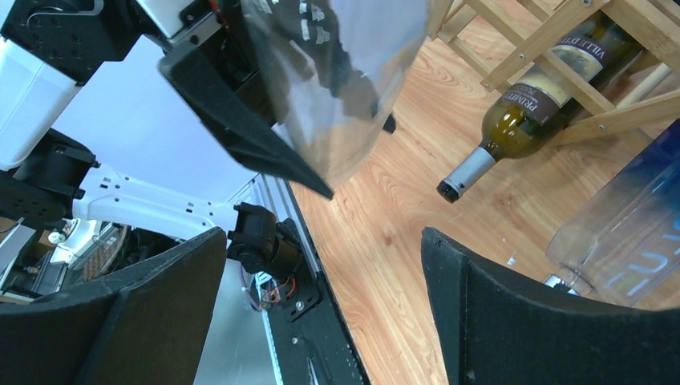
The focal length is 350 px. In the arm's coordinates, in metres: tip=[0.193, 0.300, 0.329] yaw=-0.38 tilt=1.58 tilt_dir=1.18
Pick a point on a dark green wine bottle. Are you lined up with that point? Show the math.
Dark green wine bottle: pixel (534, 110)
Spot straight below the gripper: (496, 379)
Error right in the picture ≈ 0.131 m
Error up in the picture ≈ 0.217 m
Picture right, in the arm's axes = (cos(yaw), sin(yaw)) = (cos(-0.38), sin(-0.38)) = (0.929, -0.371)
Picture up, in the arm's axes = (-sin(yaw), cos(yaw)) = (0.371, 0.929)
Move = error right × picture right + error up × picture up = 0.131 × (0.929, -0.371) + 0.217 × (0.371, 0.929) = (0.202, 0.153) m
Goal = tip + move = (0.193, 0.300) + (0.202, 0.153) = (0.395, 0.453) m
Distance to move = √(0.202² + 0.153²) = 0.253 m
Lined up (within 0.02 m)? 0.253 ≥ 0.02, so no
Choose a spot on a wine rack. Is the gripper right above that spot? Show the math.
Wine rack: pixel (648, 18)
Spot straight below the gripper: (496, 379)
Error right in the picture ≈ 0.196 m
Error up in the picture ≈ 0.155 m
Picture right, in the arm's axes = (cos(yaw), sin(yaw)) = (cos(-0.38), sin(-0.38)) = (0.929, -0.371)
Picture up, in the arm's axes = (-sin(yaw), cos(yaw)) = (0.371, 0.929)
Move = error right × picture right + error up × picture up = 0.196 × (0.929, -0.371) + 0.155 × (0.371, 0.929) = (0.240, 0.071) m
Goal = tip + move = (0.193, 0.300) + (0.240, 0.071) = (0.433, 0.371) m
Distance to move = √(0.240² + 0.071²) = 0.250 m
Lined up (within 0.02 m)? 0.250 ≥ 0.02, so no
